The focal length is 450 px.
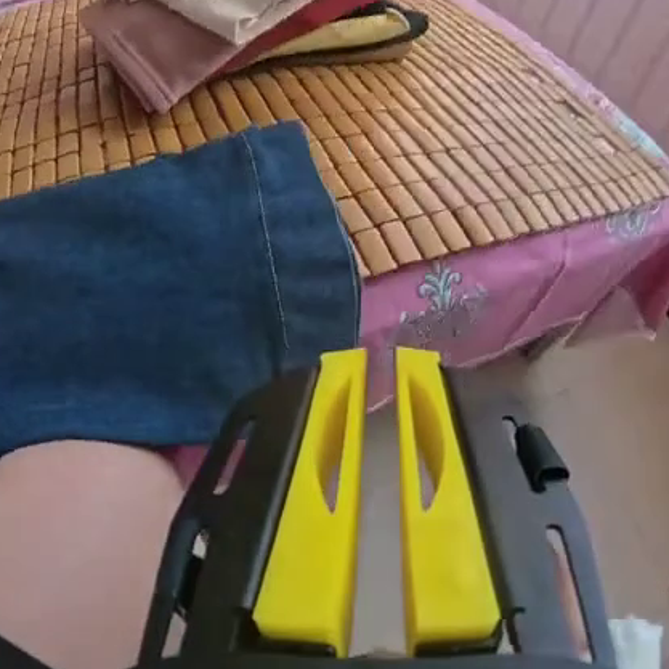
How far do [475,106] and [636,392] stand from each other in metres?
0.860

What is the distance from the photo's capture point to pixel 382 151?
16.74 inches

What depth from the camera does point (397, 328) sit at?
0.388 metres

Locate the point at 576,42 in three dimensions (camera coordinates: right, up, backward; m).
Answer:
(0.713, 0.905, -1.079)

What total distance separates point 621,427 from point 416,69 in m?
0.892

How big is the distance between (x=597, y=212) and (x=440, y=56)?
333 mm

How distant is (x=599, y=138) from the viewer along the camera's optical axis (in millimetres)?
511

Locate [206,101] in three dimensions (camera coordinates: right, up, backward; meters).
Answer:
(-0.145, 0.255, -0.452)

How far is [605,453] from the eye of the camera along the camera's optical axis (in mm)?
873

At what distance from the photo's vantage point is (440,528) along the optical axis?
0.069 metres

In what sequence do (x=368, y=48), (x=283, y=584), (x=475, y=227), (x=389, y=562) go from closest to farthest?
(x=283, y=584)
(x=475, y=227)
(x=368, y=48)
(x=389, y=562)

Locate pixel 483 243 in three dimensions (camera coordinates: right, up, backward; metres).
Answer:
(0.130, 0.082, -0.378)

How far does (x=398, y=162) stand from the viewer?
1.370 feet

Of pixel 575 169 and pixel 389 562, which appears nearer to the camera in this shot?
pixel 575 169

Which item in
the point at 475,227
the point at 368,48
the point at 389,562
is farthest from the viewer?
the point at 389,562

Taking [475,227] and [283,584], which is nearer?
[283,584]

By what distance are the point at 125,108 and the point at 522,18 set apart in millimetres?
1409

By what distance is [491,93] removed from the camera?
1.725 ft

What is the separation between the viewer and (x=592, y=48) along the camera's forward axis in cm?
103.9

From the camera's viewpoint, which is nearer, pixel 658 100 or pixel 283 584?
pixel 283 584

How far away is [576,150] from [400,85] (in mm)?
235

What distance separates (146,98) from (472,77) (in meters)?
0.419

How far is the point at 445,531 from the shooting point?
6.8 cm
